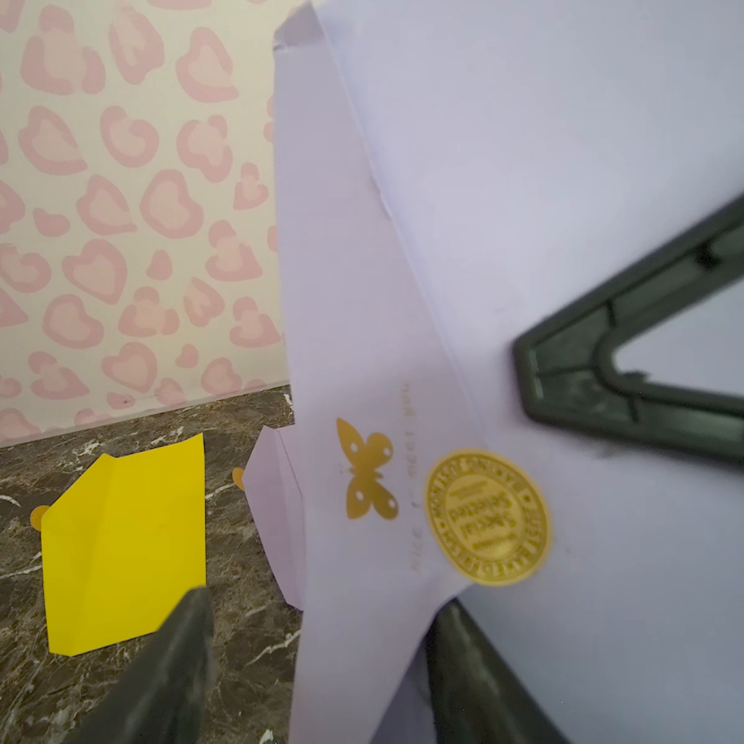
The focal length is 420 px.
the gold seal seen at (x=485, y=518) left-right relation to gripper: Right.
